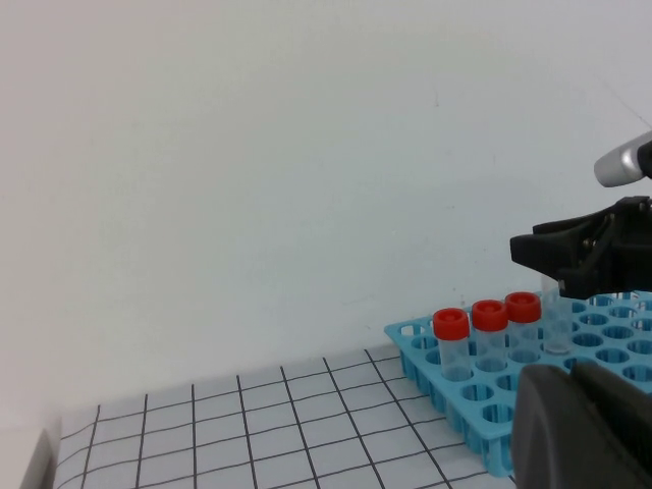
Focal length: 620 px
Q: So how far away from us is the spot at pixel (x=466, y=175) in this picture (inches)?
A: 25.7 inches from the camera.
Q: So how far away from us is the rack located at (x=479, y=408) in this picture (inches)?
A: 18.3 inches from the camera.
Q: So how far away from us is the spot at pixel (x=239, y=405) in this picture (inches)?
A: 23.4 inches from the camera.
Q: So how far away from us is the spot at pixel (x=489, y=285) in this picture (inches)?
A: 27.3 inches from the camera.
